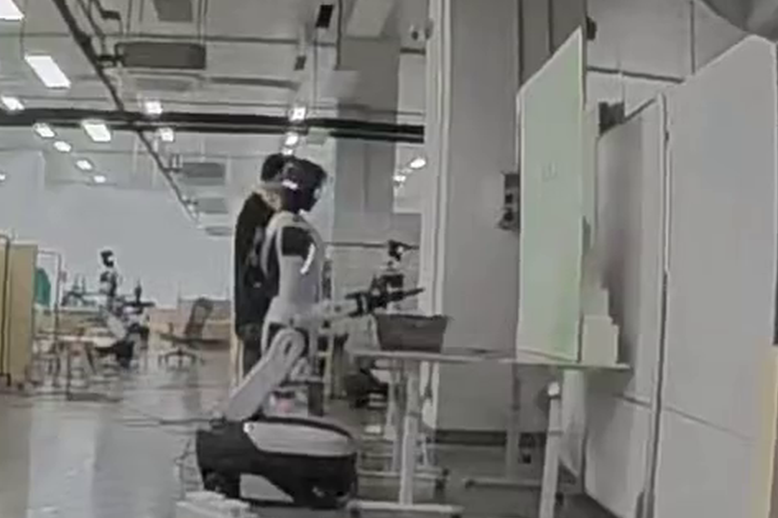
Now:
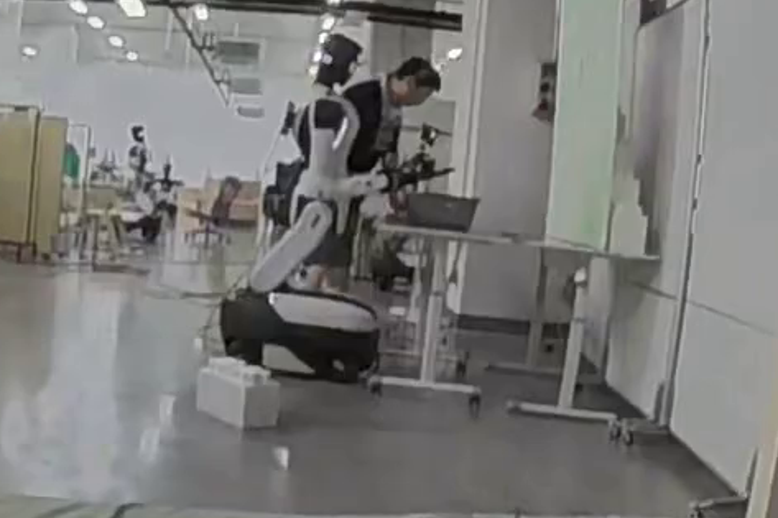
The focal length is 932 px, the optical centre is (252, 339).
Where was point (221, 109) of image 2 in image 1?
[189, 228]
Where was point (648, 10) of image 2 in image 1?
[608, 118]
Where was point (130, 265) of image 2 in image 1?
[104, 392]
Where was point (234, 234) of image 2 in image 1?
[207, 354]
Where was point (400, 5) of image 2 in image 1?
[362, 120]
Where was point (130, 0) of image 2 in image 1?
[96, 125]
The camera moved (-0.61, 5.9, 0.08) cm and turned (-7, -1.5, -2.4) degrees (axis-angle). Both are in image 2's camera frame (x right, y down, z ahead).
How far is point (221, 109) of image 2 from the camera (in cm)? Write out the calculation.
In image 1: (189, 228)
Lens distortion: small
Without the rotation = (189, 228) rotated by (7, 1.5, 2.4) degrees = (220, 108)
Disparity in x = 220 - 221 = -1 px, too small to triangulate
Estimated depth ≈ 700.2 cm
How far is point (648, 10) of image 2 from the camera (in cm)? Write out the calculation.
In image 1: (608, 118)
Lens distortion: too large to triangulate
Estimated depth ≈ 393.2 cm
